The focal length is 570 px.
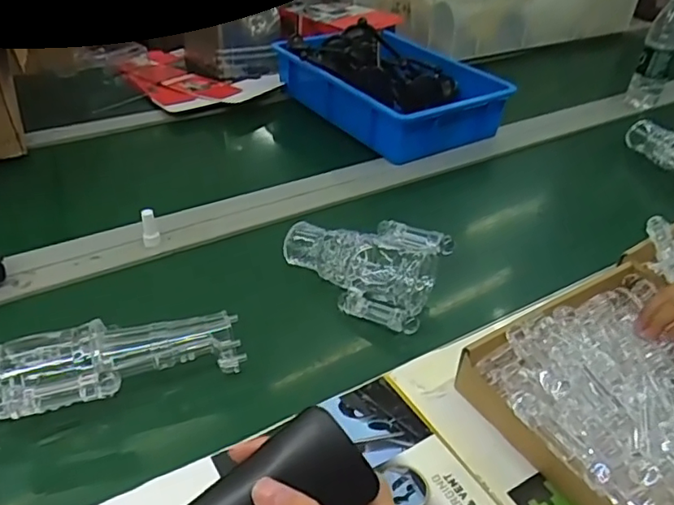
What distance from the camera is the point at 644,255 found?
0.696 metres

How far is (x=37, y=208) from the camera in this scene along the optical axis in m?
0.937

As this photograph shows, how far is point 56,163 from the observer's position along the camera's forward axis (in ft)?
3.109

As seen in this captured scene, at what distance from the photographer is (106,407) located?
54.4 centimetres

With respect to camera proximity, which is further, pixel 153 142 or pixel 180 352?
pixel 153 142

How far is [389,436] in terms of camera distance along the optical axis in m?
0.518

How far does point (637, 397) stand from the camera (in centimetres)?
47.3

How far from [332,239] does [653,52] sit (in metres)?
0.907

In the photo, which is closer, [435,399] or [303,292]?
[435,399]

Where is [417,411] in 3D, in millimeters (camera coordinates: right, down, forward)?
(76, 151, 542)

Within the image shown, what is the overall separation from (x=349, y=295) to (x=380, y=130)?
375 mm

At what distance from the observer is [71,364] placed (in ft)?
1.629

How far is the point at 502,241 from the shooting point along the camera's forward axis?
1627 millimetres

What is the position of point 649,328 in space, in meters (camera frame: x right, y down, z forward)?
(0.300, 0.073, 0.548)

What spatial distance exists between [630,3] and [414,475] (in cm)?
157.4

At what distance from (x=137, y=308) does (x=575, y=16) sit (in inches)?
52.22

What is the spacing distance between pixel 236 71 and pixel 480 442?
935 mm

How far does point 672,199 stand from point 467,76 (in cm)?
41.6

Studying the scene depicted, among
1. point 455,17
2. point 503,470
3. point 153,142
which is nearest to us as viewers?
point 503,470

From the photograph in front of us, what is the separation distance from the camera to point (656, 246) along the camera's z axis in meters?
0.686

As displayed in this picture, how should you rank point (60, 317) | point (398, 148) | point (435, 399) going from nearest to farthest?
1. point (435, 399)
2. point (60, 317)
3. point (398, 148)

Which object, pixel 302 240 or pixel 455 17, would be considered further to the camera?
pixel 455 17

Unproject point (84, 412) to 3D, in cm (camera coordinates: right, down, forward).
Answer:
(-23.6, 15.0, 53.5)
